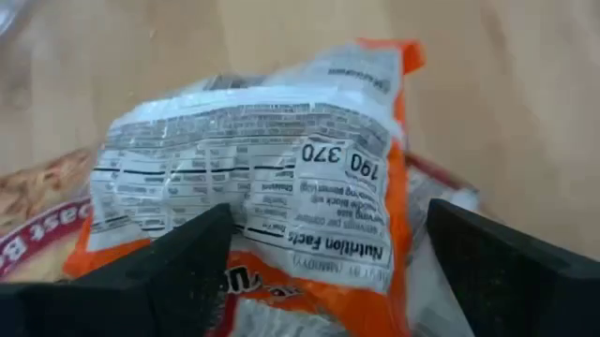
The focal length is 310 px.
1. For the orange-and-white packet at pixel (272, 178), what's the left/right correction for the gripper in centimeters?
left: 1.9 cm
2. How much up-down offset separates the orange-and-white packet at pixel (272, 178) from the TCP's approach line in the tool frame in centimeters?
up: 1.9 cm
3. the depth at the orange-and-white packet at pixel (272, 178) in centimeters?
9.6 cm
